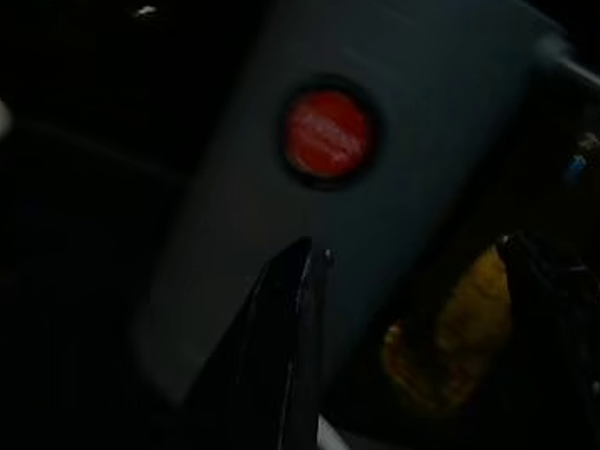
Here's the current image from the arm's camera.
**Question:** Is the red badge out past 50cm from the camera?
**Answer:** no

